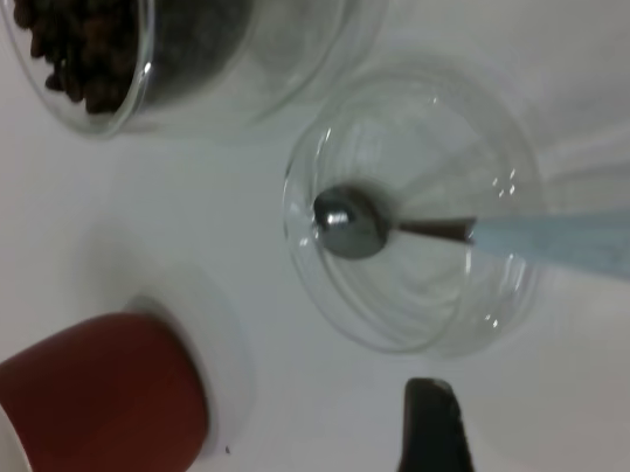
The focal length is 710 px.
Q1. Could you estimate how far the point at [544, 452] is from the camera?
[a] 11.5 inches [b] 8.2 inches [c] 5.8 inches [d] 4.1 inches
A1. [b]

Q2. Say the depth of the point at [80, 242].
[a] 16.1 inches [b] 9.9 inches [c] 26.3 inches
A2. [a]

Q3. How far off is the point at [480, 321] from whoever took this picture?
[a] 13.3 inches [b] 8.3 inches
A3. [b]

